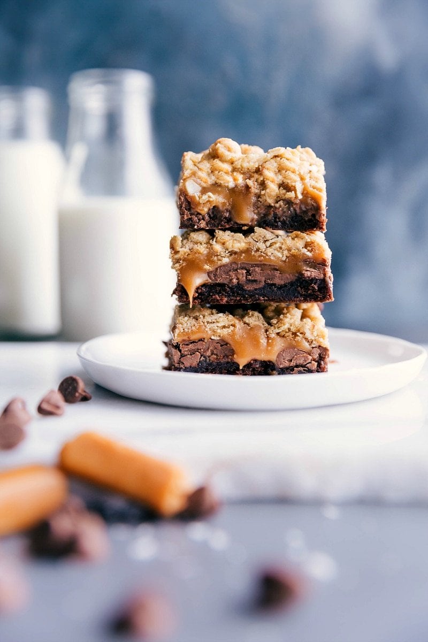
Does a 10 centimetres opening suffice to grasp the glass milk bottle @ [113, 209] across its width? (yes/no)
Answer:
Yes.
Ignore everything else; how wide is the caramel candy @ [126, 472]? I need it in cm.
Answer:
~1.3 centimetres.
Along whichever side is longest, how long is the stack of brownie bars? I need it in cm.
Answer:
~8.5 centimetres.
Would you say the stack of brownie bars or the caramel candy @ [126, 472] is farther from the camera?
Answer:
The stack of brownie bars.
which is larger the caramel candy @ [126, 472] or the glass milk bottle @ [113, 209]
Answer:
The glass milk bottle.
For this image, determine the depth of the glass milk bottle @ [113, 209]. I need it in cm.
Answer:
~51.9 centimetres.
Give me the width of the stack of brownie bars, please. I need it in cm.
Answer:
~5.9 centimetres.
